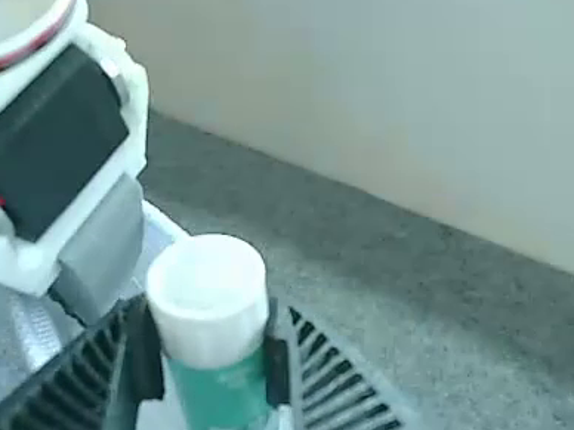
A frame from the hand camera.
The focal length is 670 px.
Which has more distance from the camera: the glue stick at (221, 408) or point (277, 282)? Point (277, 282)
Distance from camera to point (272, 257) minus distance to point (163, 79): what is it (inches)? -6.9 in
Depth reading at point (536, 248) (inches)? 18.8 in
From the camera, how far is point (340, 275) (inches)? 17.8 in
